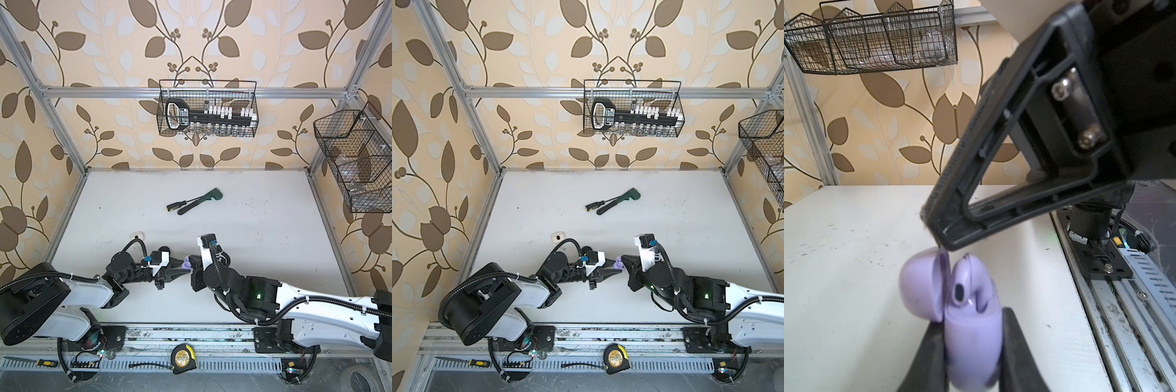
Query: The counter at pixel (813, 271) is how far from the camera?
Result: ~37.2 cm
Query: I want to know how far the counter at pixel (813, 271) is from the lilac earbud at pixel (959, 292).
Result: ~41.9 cm
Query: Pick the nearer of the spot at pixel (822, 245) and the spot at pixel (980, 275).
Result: the spot at pixel (980, 275)
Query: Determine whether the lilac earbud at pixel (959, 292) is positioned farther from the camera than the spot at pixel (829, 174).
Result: no
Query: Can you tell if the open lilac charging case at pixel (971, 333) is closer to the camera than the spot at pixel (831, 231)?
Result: yes
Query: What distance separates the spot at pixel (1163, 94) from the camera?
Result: ~7.2 cm
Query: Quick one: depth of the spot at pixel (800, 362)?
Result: ~24.5 cm
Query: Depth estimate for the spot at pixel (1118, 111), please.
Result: ~8.4 cm
